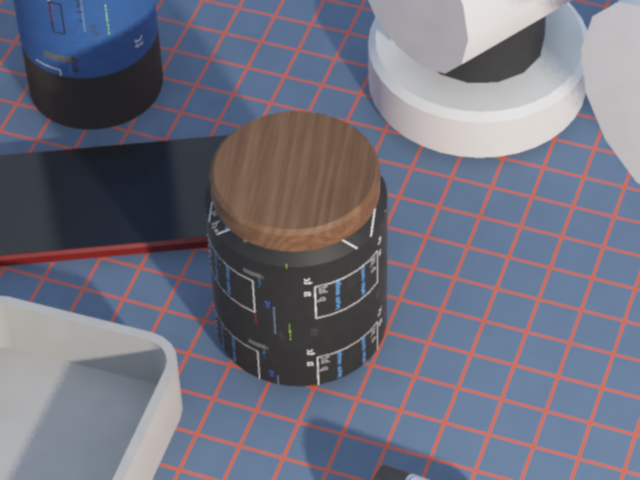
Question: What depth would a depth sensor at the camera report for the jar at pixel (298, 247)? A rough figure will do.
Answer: About 98cm

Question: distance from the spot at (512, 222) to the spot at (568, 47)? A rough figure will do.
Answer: About 11cm

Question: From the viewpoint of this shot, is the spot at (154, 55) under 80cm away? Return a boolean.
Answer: False

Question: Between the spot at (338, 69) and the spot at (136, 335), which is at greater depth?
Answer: The spot at (338, 69)

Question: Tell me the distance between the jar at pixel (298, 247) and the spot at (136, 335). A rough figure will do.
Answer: About 11cm

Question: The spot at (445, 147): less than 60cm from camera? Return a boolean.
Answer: False

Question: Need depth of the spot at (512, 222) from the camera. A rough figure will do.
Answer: About 113cm

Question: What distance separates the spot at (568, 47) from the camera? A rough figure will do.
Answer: About 116cm

